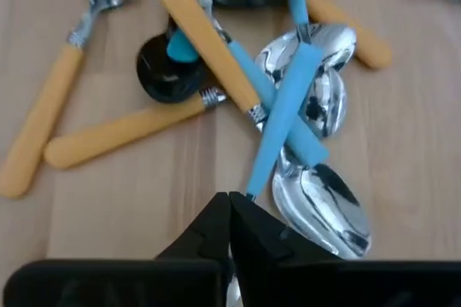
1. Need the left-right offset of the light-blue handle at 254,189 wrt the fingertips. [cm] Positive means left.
-1.9
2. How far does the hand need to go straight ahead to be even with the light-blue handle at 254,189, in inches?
1.5
